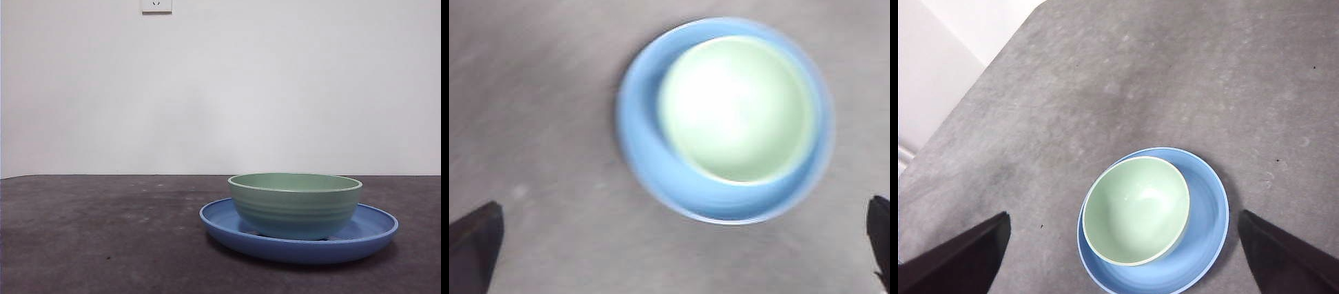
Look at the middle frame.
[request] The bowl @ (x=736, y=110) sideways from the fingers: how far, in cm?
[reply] Roughly 4.7 cm right for the bowl @ (x=736, y=110).
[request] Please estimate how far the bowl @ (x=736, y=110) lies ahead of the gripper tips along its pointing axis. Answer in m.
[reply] 0.348 m ahead.
